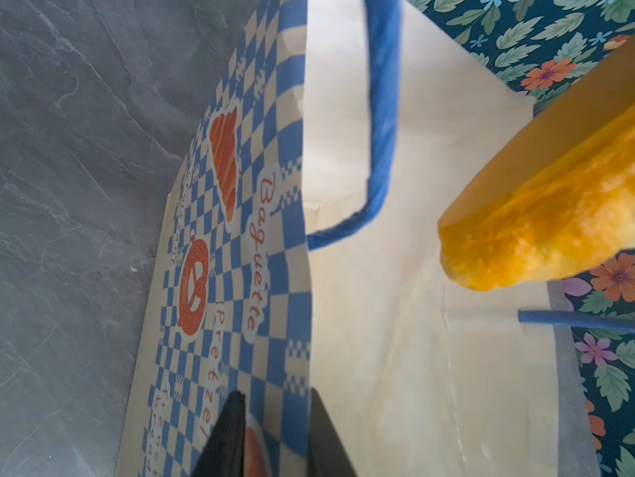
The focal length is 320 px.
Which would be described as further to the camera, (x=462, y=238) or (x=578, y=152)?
(x=462, y=238)

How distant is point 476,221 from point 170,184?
0.312m

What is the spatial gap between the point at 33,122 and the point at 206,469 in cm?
35.8

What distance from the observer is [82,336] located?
0.269 metres

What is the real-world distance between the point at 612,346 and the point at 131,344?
872 millimetres

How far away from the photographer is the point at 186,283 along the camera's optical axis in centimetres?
17.6

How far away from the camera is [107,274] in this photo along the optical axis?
0.288 meters

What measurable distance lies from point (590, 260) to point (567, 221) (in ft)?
0.043

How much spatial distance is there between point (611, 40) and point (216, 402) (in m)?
0.891

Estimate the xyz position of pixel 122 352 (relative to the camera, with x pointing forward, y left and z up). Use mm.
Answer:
(285, 184, -100)

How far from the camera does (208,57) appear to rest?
15.24 inches

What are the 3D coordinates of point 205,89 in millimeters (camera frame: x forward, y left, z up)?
(376, 141, 172)

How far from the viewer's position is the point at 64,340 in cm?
26.2

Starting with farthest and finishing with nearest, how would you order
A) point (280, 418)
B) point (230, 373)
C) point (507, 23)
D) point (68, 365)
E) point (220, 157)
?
1. point (507, 23)
2. point (68, 365)
3. point (220, 157)
4. point (230, 373)
5. point (280, 418)

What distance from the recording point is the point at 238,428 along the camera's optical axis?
0.077 m

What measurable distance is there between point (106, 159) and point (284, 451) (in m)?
0.332

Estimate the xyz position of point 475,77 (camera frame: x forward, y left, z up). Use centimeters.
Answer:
(16.3, -7.5, 7.3)

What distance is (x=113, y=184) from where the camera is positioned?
0.994 ft

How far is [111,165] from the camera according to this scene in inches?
12.01

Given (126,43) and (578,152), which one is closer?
(578,152)

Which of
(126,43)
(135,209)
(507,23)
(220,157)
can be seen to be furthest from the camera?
(507,23)

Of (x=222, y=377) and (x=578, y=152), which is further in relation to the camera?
(x=222, y=377)

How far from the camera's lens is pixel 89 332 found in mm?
273
